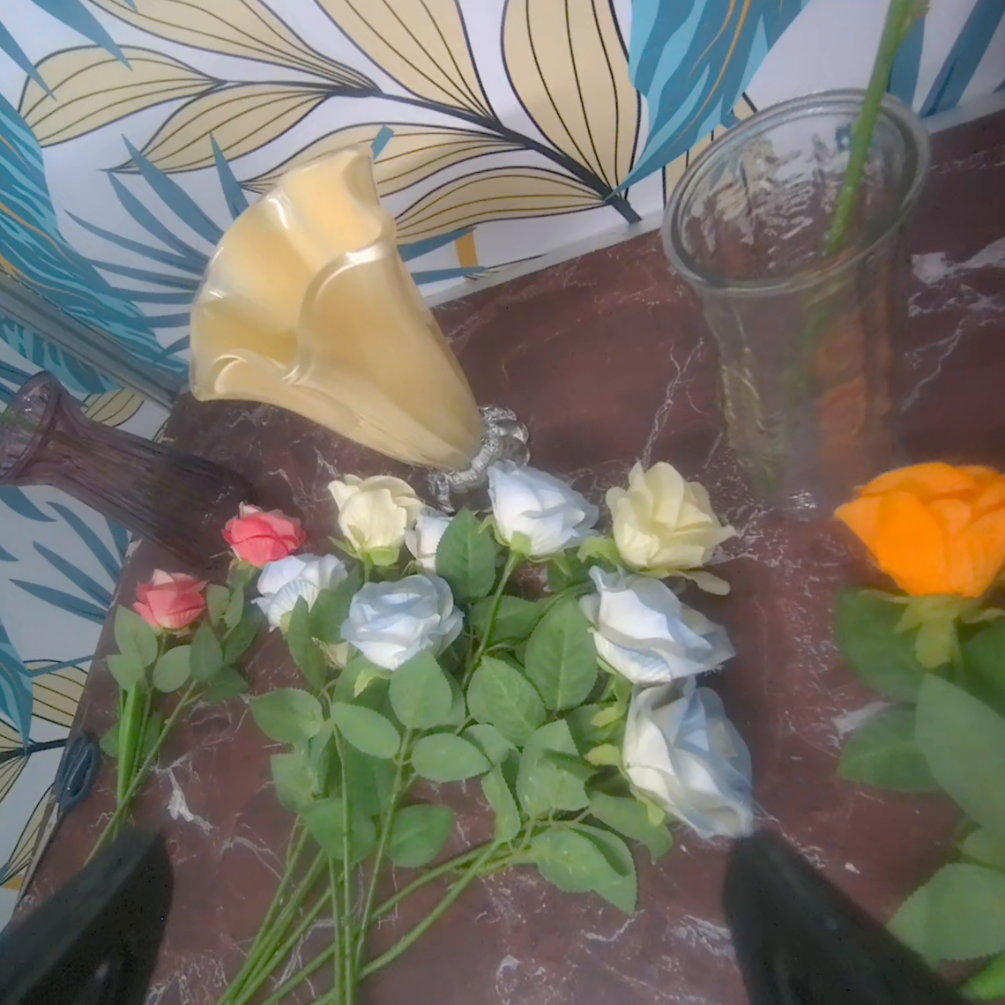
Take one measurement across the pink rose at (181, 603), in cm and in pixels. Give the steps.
Real size: about 6.8 cm
Edge pixels: (137, 596), (206, 607)
Size in pixels = sqrt((206 - 137)^2 + (607 - 596)^2) = 70 px
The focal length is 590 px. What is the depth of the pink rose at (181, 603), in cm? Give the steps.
Depth = focal length * real size / size in pixels = 590 * 6.8 / 70 = 57.3 cm
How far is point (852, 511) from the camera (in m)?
0.295
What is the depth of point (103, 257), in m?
0.651
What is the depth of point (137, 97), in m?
0.481
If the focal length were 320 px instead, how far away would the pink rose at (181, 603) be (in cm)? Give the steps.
Depth = focal length * real size / size in pixels = 320 * 6.8 / 70 = 31.1 cm
